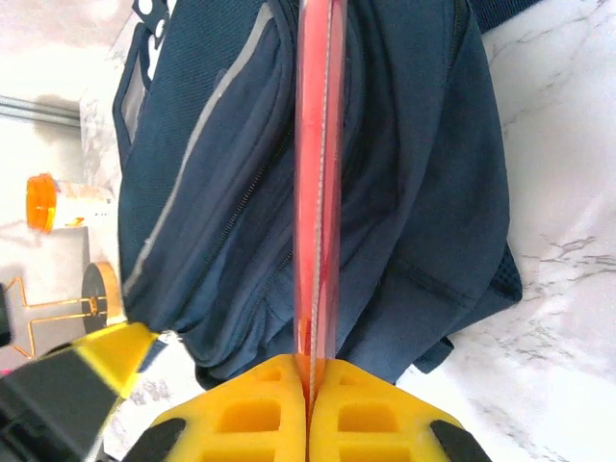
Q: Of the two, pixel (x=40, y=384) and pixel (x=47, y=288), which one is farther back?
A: Pixel (x=47, y=288).
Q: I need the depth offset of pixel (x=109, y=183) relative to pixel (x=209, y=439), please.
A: 24.0 inches.
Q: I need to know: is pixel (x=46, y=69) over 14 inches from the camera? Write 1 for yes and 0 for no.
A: 1
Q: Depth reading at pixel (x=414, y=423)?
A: 2.5 inches.
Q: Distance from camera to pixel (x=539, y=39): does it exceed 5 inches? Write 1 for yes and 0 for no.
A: 1
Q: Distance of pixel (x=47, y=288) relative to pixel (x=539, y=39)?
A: 34.8 inches.
